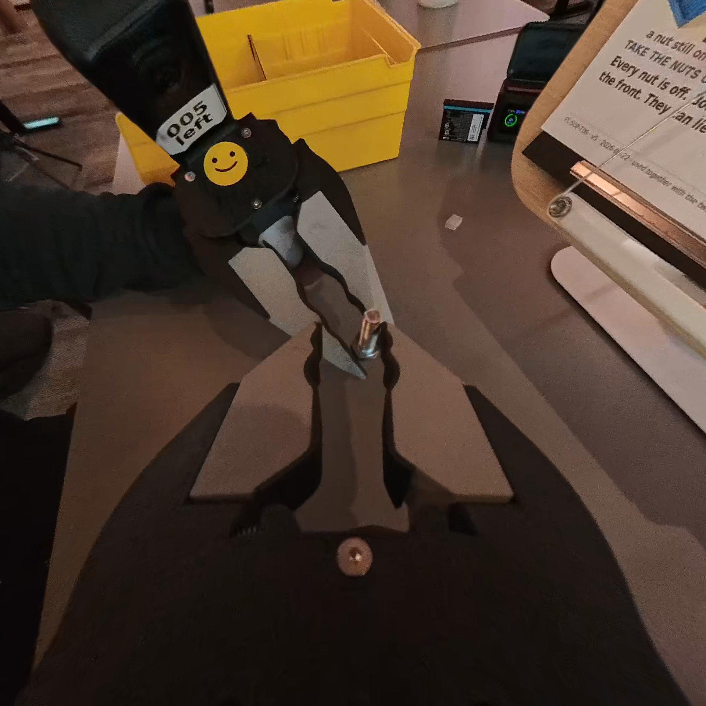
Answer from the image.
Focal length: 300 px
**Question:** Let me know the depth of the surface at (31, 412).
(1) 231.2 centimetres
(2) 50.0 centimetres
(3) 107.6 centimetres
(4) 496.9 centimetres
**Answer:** (3) 107.6 centimetres

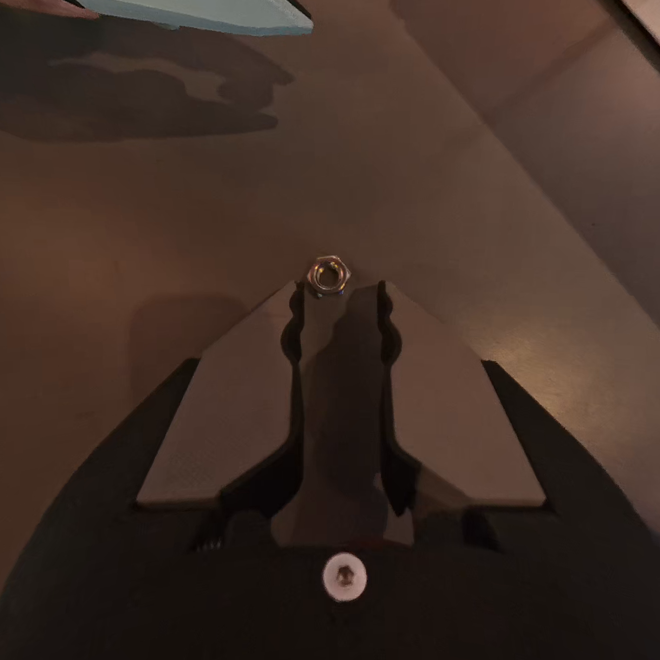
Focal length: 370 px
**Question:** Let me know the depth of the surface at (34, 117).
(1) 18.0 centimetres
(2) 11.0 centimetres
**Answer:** (1) 18.0 centimetres

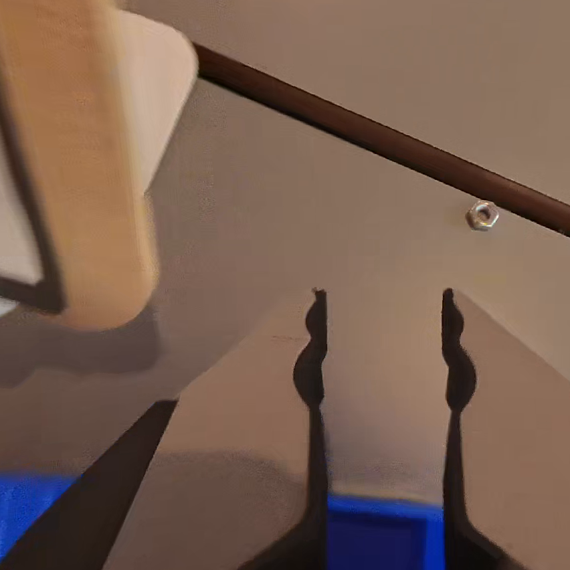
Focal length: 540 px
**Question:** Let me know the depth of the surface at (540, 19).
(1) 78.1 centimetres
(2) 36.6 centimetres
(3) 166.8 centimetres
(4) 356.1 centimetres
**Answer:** (2) 36.6 centimetres

